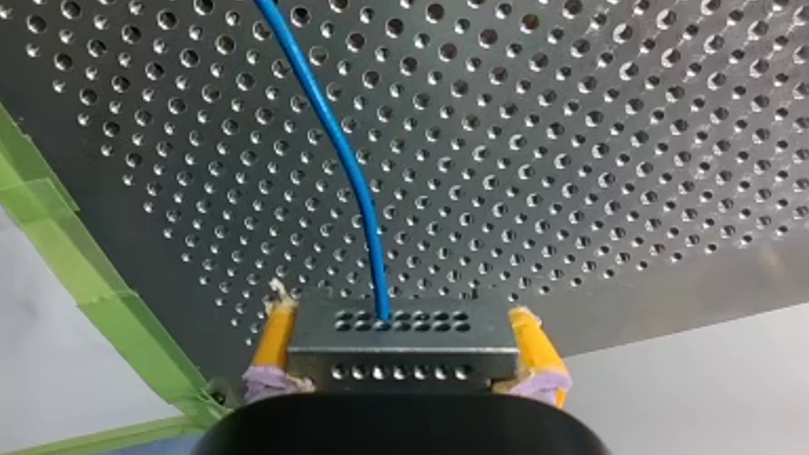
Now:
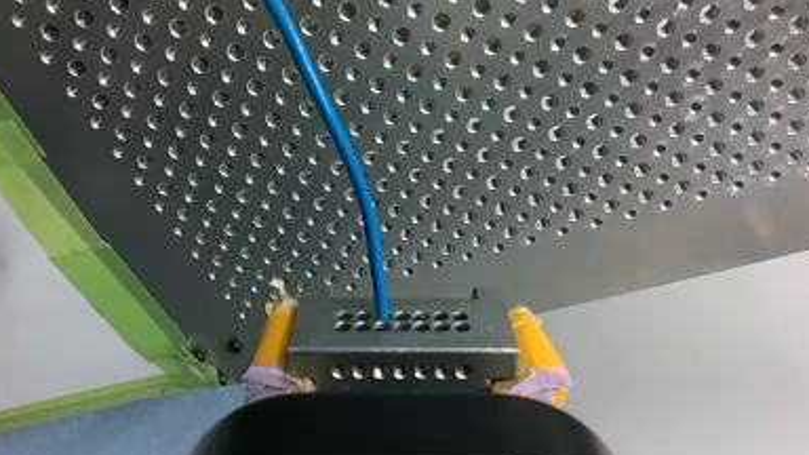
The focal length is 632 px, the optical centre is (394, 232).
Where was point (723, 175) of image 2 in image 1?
[732, 230]
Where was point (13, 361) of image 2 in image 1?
[38, 402]
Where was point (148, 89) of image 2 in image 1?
[179, 149]
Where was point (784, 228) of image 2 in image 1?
[793, 279]
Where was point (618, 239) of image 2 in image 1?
[631, 289]
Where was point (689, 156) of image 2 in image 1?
[699, 212]
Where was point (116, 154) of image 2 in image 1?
[147, 209]
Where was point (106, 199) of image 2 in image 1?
[135, 250]
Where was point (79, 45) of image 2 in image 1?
[115, 109]
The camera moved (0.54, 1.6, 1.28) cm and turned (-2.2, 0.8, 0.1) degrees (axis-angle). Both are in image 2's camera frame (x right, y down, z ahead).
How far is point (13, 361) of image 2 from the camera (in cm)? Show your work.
Same point in image 1: (38, 402)
Lens distortion: small
Without the rotation = (38, 402) rotated by (2.2, -0.8, -0.1) degrees = (30, 378)
Disparity in x = 30 - 13 = 17 px
Pixels from centre = 30 - 394 = -364 px
Depth = (focal length * move right - pixels from centre * move ahead) / disparity = (632 * 0.54 - (-364) * 1.28) / 17 = (341.28 - (-465.92)) / 17 = 807.2 / 17 = 47.5 cm
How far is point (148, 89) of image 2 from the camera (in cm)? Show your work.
Same point in image 1: (179, 149)
Lens distortion: small
Without the rotation = (179, 149) rotated by (2.2, -0.8, -0.1) degrees = (168, 124)
Disparity in y = 124 - 89 = 35 px
Pixels from centre = 124 - 232 = -108 px
Depth = (focal length * move down - pixels from centre * move ahead) / disparity = (632 * 1.6 - (-108) * 1.28) / 35 = (1011.2 - (-138.24)) / 35 = 1149.44 / 35 = 32.8 cm
